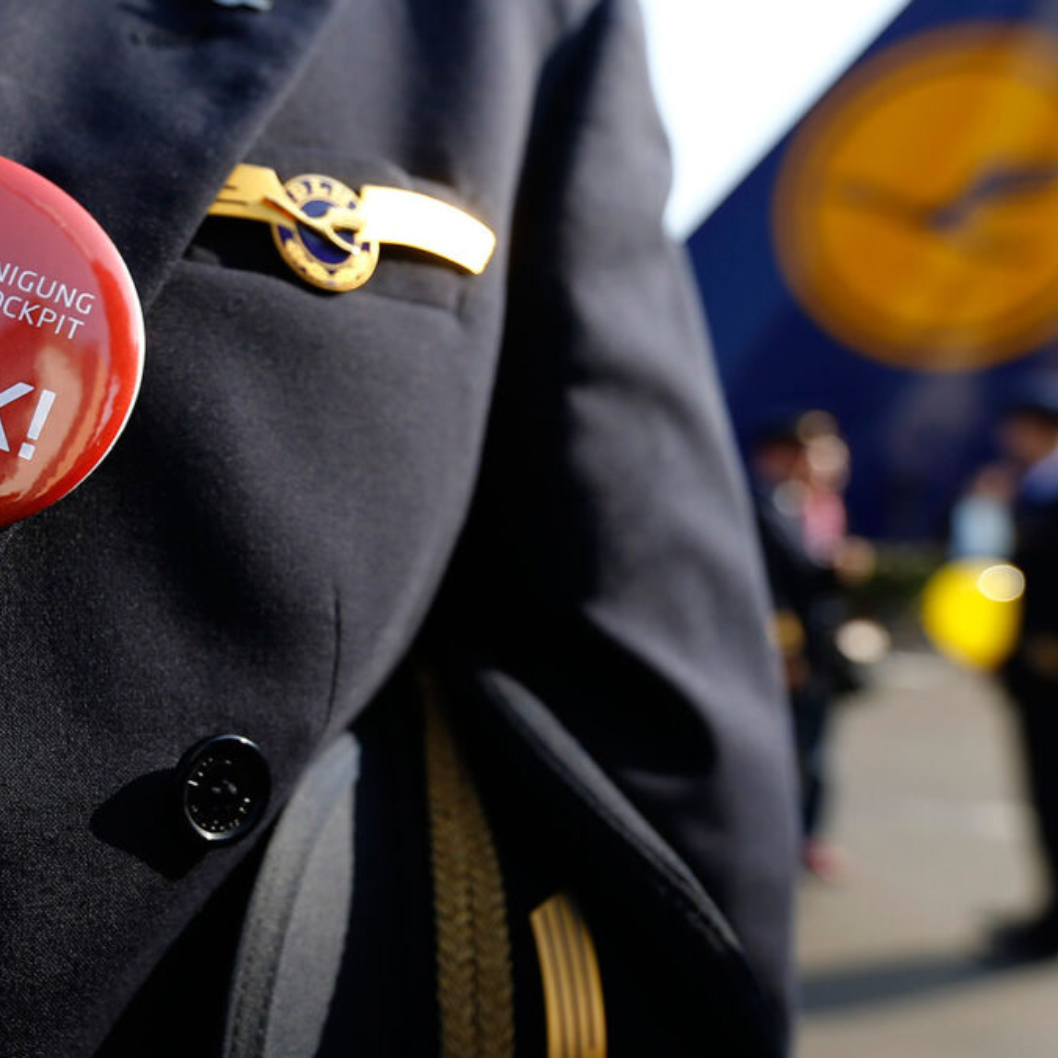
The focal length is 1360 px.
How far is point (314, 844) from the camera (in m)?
0.253
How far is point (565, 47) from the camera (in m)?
0.296
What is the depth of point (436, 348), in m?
0.263
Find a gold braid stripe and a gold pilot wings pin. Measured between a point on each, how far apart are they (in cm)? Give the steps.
Gold braid stripe: pixel (463, 905), depth ≈ 25.9 cm
Gold pilot wings pin: pixel (350, 224), depth ≈ 25.3 cm
Difference in the image plane ≈ 13.0 cm
Depth difference = 25.9 - 25.3 = 0.6 cm
Distance = √(difference in the image plane² + depth difference²) = √(13.0² + 0.6²) = 13.0 cm
